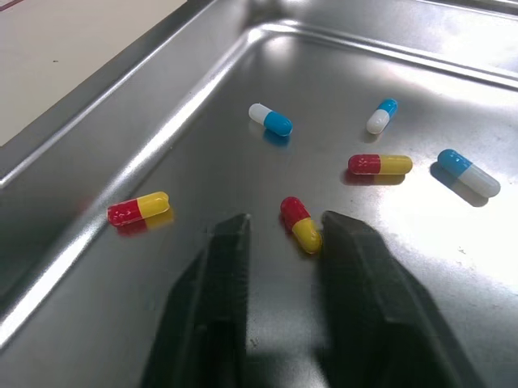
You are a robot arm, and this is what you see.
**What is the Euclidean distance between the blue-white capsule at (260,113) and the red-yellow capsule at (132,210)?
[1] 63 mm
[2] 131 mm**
1

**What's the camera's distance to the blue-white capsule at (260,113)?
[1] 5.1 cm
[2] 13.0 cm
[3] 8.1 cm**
2

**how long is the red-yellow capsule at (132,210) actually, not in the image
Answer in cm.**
2.0 cm

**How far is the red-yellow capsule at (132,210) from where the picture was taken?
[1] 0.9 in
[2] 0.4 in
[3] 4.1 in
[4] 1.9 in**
3

